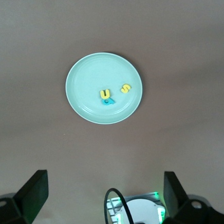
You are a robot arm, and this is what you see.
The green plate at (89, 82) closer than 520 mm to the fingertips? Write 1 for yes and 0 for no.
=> 1
